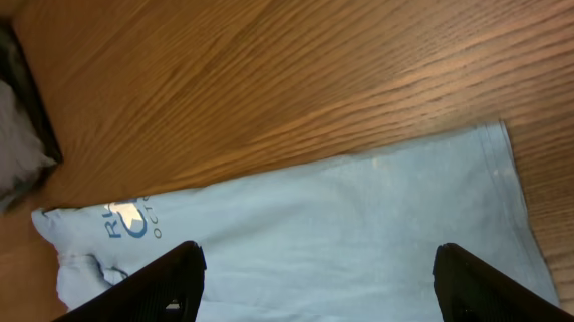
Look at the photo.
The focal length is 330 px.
Measured from the fingertips, the cloth at x=319, y=233 is 22.6 centimeters away.
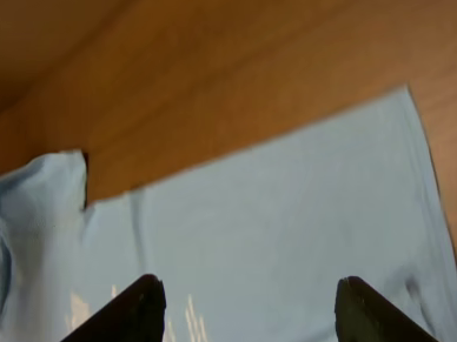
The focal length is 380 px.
Measured from the fingertips, the cloth at x=311, y=210 is 26.0 centimeters away.
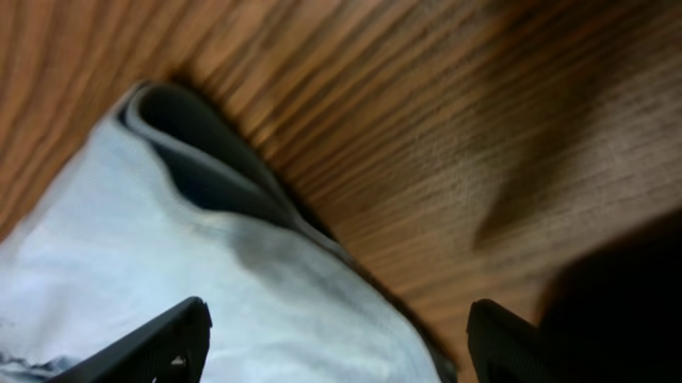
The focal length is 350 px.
Measured from the fingertips, the cloth at x=67, y=301 is 22.3 centimeters away.
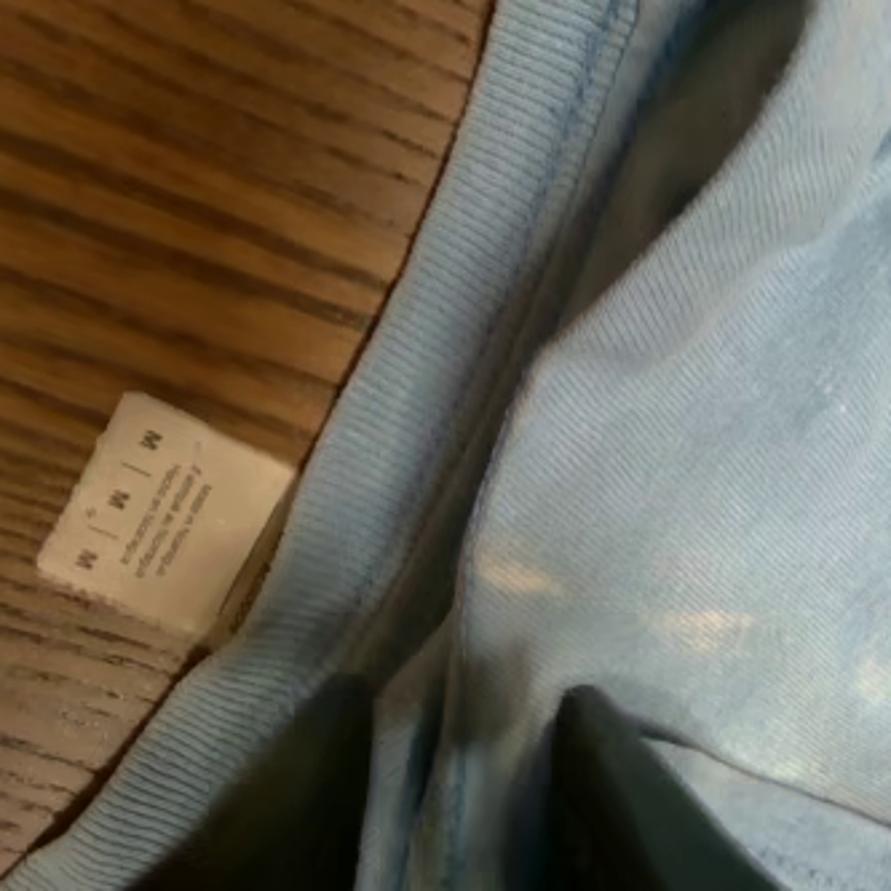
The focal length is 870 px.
Measured from the fingertips, the cloth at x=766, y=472 is 4.9 centimeters away.
